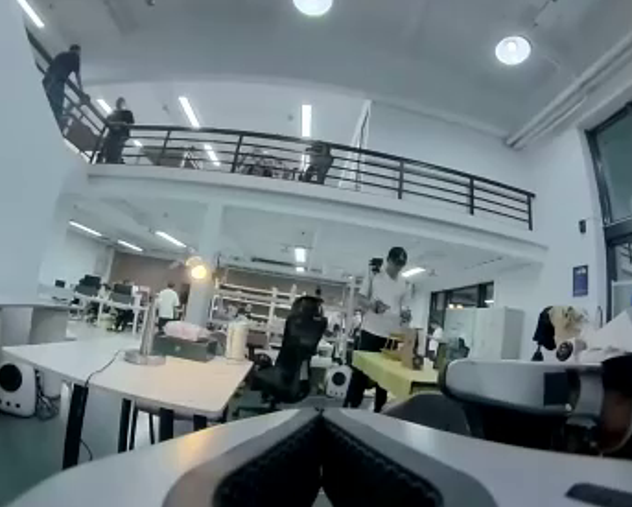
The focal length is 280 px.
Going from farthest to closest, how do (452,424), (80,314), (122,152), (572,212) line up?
(80,314) > (122,152) > (572,212) > (452,424)

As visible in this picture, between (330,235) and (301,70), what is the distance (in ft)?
9.752

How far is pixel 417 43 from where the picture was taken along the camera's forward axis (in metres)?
3.930

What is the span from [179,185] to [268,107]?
9.102 ft

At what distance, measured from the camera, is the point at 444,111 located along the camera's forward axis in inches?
179.03

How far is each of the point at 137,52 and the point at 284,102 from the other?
120.98 inches

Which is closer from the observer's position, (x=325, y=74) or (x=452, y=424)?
(x=452, y=424)

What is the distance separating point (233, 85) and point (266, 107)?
2.701 ft

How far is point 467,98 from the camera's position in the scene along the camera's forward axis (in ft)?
14.450

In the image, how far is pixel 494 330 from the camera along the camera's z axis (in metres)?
4.254

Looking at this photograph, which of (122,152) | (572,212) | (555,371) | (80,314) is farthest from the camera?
(80,314)

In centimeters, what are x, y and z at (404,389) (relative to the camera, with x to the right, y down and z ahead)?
(47.4, 72.6, 134.0)

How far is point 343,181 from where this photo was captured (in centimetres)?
438.5

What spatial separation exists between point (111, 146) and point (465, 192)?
6.059 m

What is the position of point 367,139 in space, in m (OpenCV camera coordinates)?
(0.862, -1.933, 4.484)

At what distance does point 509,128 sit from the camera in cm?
452.4

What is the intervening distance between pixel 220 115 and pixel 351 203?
155.16 inches

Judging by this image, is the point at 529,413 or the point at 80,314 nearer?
the point at 529,413

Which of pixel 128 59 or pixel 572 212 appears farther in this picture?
pixel 128 59

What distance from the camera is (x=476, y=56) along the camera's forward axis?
375.4 centimetres

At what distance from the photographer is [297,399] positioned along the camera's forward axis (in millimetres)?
1953

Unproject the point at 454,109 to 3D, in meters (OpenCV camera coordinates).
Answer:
(2.553, -2.709, 4.587)

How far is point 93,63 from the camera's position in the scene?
13.514 ft
